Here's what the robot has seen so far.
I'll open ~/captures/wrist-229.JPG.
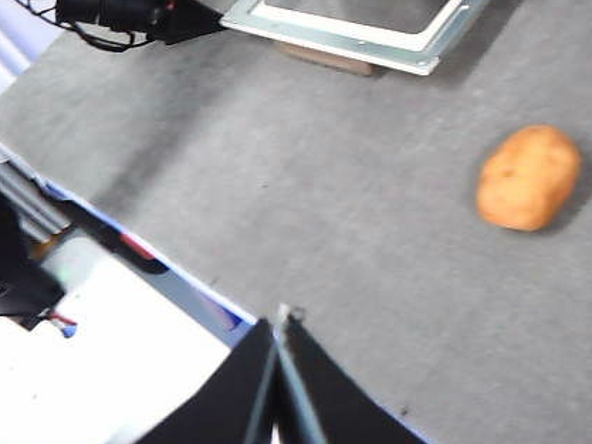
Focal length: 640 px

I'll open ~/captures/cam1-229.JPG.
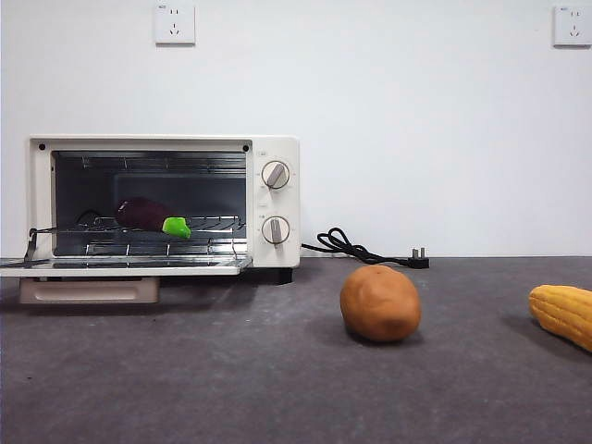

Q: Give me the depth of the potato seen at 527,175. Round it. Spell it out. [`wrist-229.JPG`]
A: forty-seven centimetres
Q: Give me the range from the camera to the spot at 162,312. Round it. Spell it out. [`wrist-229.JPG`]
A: fifty-nine centimetres
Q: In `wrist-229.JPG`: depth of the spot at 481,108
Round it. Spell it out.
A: fifty-eight centimetres
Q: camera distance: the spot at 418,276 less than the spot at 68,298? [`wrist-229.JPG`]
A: yes
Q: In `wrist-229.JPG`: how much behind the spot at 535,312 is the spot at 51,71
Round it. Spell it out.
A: forty-four centimetres
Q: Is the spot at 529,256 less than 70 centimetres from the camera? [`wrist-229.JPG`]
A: yes
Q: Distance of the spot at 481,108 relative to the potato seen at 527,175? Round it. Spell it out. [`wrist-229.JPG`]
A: fourteen centimetres
